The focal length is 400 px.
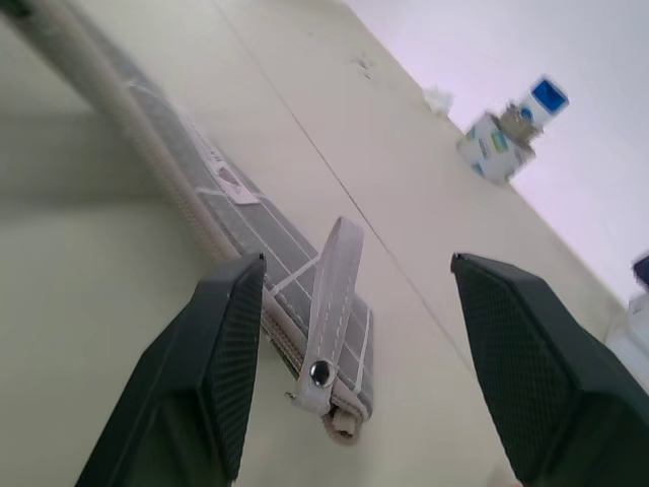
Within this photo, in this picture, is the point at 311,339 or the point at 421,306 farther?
the point at 421,306

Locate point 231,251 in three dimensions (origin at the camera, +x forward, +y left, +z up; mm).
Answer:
(139, 31, -3)

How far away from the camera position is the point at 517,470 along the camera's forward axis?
70 millimetres

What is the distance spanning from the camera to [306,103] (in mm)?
385

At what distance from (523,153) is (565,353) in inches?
20.90

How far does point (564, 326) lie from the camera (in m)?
0.07

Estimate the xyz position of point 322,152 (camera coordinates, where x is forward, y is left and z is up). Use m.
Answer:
(0.338, -0.002, 0.076)

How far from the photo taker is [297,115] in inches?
14.11

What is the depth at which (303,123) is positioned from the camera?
0.35 metres

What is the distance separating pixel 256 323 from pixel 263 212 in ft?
0.32

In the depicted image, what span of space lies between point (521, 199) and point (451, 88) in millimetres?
226

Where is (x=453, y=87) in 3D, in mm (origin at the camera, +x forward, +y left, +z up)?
(661, -223, 259)

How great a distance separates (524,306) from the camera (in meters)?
0.07

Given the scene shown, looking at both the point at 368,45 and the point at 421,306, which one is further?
the point at 368,45

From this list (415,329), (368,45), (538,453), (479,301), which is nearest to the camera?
(538,453)

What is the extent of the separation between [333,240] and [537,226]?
0.49 m

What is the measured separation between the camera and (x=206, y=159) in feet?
0.57

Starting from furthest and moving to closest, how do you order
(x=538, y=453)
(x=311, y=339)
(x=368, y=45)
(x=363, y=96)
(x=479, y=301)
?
1. (x=368, y=45)
2. (x=363, y=96)
3. (x=311, y=339)
4. (x=479, y=301)
5. (x=538, y=453)

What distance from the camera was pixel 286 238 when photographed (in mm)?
177

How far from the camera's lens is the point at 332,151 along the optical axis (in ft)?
1.14

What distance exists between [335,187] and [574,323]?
25.4 centimetres

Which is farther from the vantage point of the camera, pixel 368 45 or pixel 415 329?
pixel 368 45
